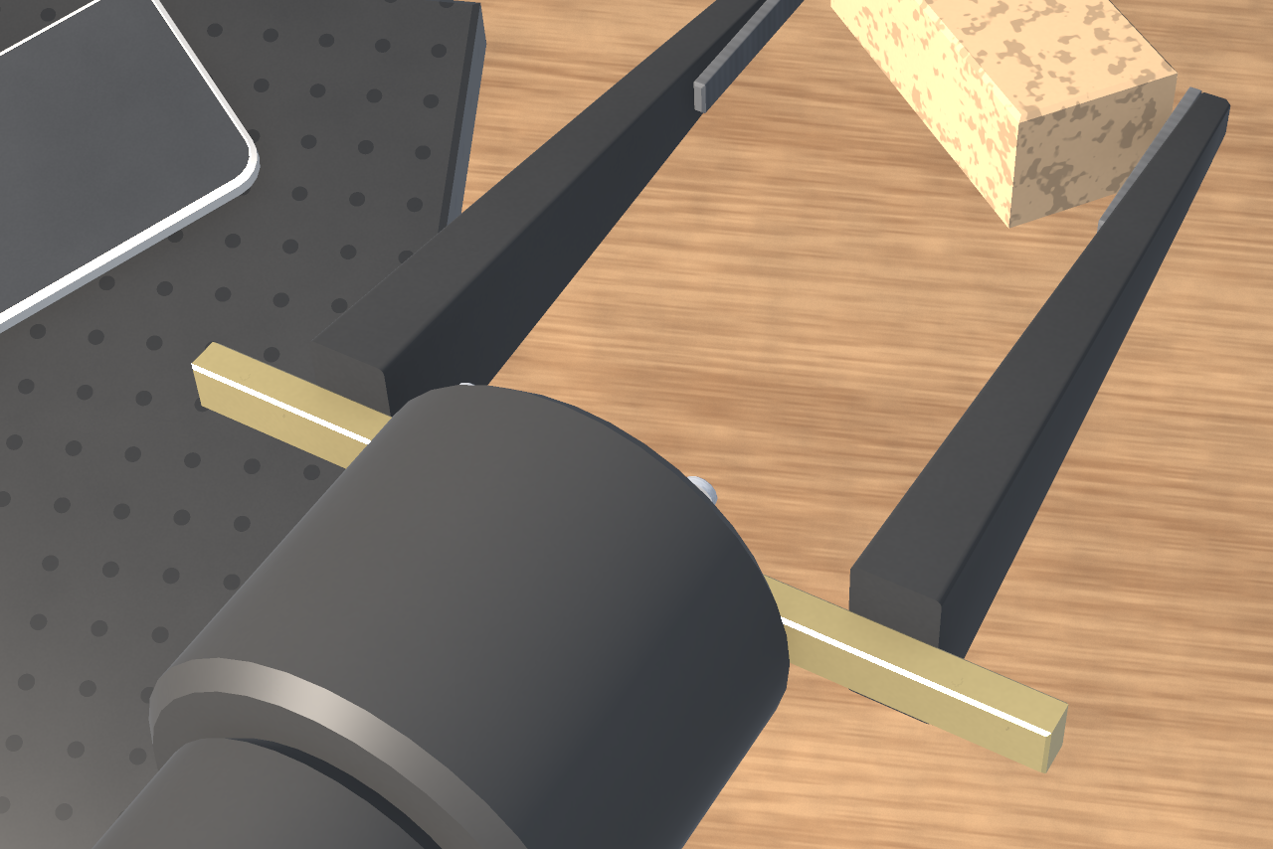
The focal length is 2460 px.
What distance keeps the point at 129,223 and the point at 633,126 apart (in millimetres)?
349

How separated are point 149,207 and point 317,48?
0.234ft

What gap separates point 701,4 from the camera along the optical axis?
1.796 metres

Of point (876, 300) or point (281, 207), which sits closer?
point (281, 207)

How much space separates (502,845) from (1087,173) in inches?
6.44

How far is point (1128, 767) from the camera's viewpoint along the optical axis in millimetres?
1597

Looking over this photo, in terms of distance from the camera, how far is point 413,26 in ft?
2.382

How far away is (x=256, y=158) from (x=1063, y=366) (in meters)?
0.410

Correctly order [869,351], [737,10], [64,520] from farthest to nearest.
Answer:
1. [869,351]
2. [64,520]
3. [737,10]

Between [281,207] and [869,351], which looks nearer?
[281,207]

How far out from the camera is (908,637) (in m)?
0.311

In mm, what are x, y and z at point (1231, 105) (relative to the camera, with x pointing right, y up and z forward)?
(427, 228, 1762)

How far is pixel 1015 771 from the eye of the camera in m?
1.597

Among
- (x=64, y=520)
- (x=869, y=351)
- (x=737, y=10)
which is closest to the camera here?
(x=737, y=10)

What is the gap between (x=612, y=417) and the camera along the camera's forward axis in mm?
1686

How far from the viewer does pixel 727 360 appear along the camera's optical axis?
66.90 inches

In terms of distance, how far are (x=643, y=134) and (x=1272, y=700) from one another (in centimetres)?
131.7

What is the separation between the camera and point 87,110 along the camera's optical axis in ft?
2.324

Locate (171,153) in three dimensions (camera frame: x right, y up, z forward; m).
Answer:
(-0.133, 0.078, 0.703)

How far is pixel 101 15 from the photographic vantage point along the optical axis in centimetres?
71.9

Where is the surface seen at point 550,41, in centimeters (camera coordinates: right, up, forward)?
(-6.3, 27.9, 178.8)

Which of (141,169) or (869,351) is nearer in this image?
(141,169)
